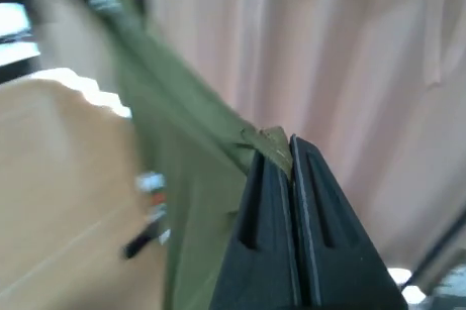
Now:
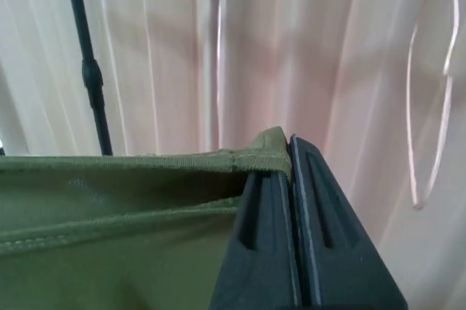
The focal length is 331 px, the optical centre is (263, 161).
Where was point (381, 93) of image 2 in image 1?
[414, 20]
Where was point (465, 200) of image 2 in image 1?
out of view
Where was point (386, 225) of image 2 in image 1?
[399, 152]
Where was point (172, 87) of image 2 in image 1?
[209, 3]
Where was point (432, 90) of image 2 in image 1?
[464, 20]
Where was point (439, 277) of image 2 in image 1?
[439, 203]
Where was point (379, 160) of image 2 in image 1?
[402, 88]
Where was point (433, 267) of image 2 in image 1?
[435, 194]
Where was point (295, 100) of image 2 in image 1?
[329, 23]
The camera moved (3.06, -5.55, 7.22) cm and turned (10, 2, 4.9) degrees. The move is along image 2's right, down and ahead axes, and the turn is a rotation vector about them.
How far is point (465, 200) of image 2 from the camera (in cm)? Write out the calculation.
In image 1: out of view, so can't triangulate
Depth by eye: about 68.3 cm
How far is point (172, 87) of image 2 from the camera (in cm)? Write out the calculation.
In image 1: (209, 3)
Lens distortion: small
Without the rotation = (209, 3) rotated by (-10, -2, -4.9) degrees = (191, 73)
Disparity in x = 191 - 172 = 19 px
Pixels from centre = 191 - 263 = -72 px
Depth = (focal length * move right - pixels from centre * move ahead) / disparity = (331 * 3.06 - (-72) * 7.22) / 19 = (1012.86 - (-519.84)) / 19 = 1532.7 / 19 = 80.7 cm
